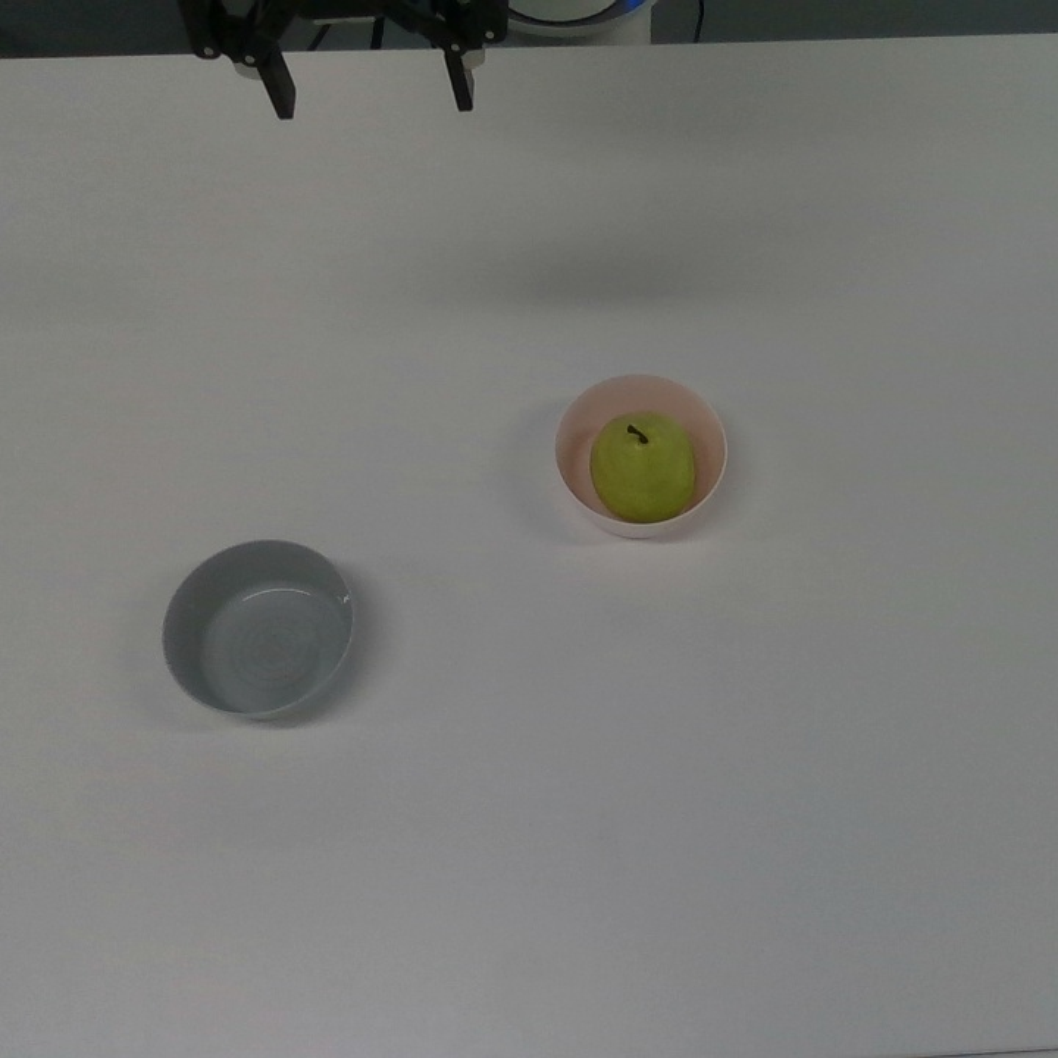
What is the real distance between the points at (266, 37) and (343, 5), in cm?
4.1
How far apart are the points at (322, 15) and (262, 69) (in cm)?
4.9
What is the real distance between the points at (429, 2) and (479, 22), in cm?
2.5
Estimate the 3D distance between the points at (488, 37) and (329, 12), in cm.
7.4
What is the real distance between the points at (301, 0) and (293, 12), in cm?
1.1
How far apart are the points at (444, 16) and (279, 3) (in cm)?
7.9
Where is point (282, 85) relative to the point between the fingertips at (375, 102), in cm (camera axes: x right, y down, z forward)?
-4.3, -0.3, -1.4
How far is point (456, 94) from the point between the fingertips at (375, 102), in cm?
4.8
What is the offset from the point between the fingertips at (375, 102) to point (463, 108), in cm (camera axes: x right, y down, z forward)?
4.7, 0.6, -1.0
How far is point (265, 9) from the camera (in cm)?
60.3
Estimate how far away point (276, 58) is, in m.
0.652
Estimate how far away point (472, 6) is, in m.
0.609
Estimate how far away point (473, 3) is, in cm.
60.7
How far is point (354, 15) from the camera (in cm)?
61.4
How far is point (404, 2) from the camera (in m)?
0.602
